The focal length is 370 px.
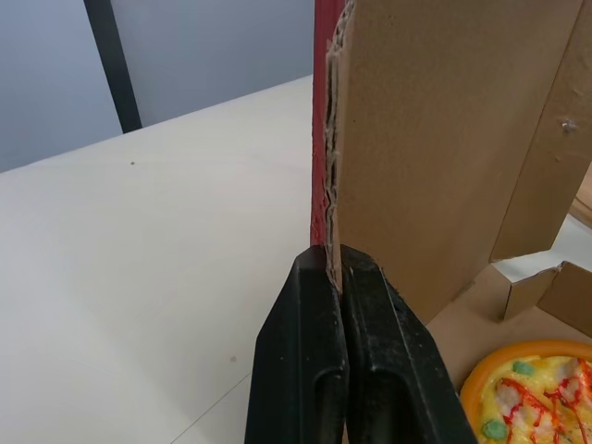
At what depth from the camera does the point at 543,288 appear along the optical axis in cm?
27.6

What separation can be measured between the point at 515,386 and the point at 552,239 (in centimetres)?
12.5

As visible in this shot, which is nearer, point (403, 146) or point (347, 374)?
point (347, 374)

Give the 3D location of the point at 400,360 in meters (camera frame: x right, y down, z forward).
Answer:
(0.016, 0.022, 0.059)

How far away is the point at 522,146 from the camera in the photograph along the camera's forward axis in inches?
9.66

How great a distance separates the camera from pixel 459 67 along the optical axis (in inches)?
5.68

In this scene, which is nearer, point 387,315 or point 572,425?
point 387,315

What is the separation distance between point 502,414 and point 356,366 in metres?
0.208

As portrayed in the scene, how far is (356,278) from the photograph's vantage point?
72 mm

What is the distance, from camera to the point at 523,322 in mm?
274

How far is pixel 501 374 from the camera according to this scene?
0.758 ft

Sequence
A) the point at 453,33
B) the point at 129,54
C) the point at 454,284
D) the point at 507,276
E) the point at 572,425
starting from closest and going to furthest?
the point at 453,33
the point at 572,425
the point at 454,284
the point at 507,276
the point at 129,54

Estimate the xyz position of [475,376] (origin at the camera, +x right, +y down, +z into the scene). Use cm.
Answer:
(11.3, 9.8, 23.1)

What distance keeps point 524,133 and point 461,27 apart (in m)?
0.138

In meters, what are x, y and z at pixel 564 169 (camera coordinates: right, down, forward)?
(0.188, -0.038, 0.255)

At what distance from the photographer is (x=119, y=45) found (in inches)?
26.48

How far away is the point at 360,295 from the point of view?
2.71 inches

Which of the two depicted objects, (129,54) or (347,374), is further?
(129,54)

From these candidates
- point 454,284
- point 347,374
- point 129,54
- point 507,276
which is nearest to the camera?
point 347,374

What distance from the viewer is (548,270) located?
26.7cm

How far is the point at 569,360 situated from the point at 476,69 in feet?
0.657

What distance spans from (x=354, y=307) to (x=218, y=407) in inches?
7.82

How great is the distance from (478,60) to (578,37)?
129 millimetres
